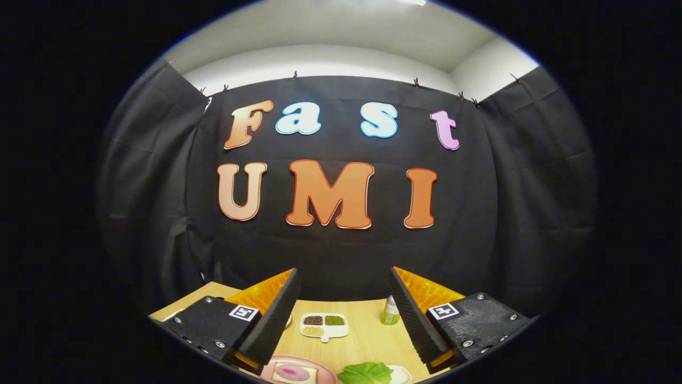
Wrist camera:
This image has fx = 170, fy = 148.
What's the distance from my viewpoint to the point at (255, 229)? 29.3 inches.
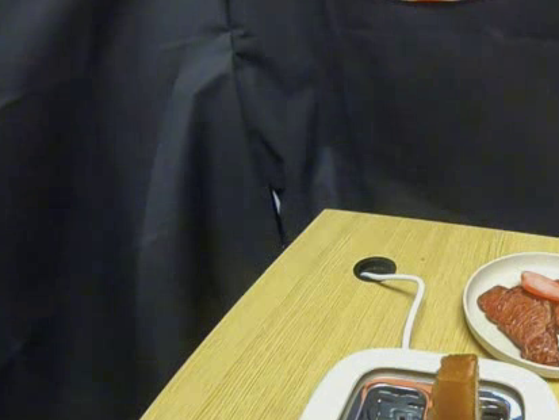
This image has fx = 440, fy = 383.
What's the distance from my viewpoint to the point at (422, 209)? 32.2 inches.
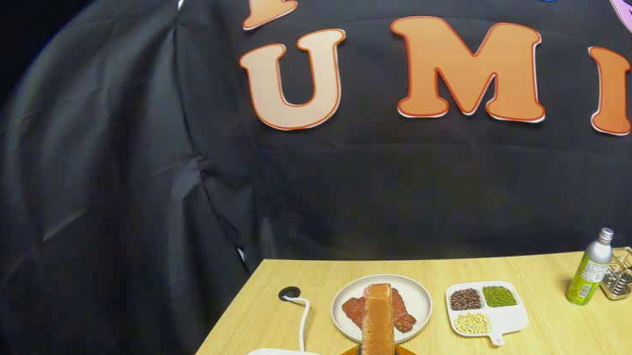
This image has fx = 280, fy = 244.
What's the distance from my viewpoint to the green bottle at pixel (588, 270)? 12.1 inches.
